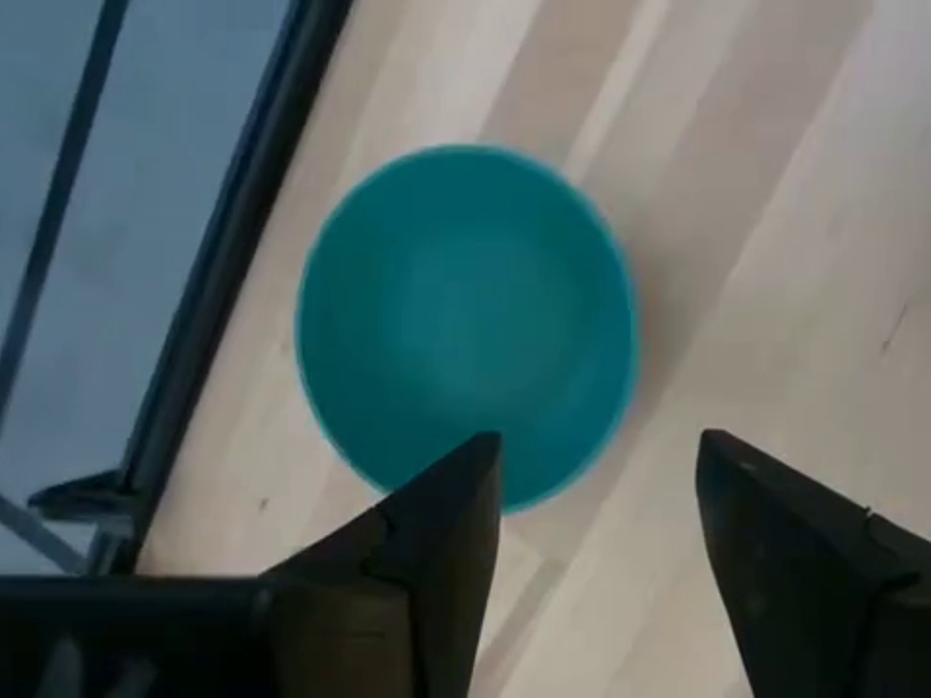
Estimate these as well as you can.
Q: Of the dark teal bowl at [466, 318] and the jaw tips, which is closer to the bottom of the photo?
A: The jaw tips
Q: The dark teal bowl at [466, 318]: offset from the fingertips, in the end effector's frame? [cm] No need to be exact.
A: 5 to the left, 4 down and 21 forward
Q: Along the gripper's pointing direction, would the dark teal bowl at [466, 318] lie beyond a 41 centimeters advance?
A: No
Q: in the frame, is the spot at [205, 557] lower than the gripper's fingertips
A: Yes
